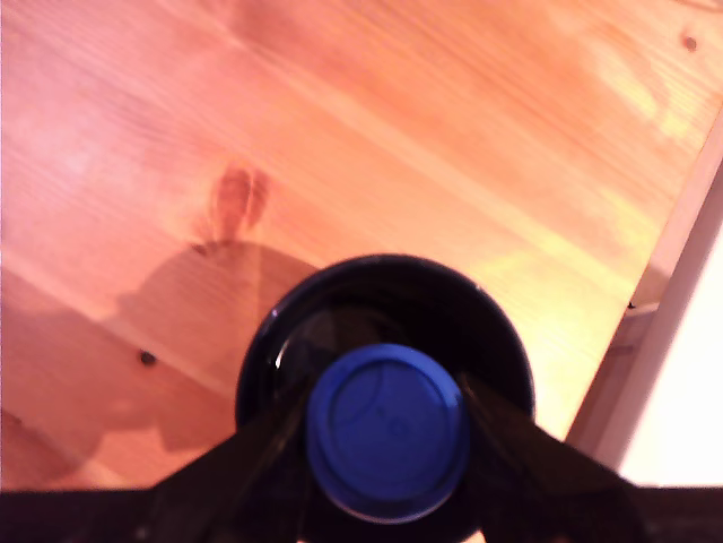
The distance from the surface at (490, 238) to the mug @ (497, 341) is 0.106m.
The distance from the surface at (404, 45) to the surface at (487, 429) is 0.214m.
The distance from the surface at (349, 57) to the surface at (104, 337) is 0.171m.
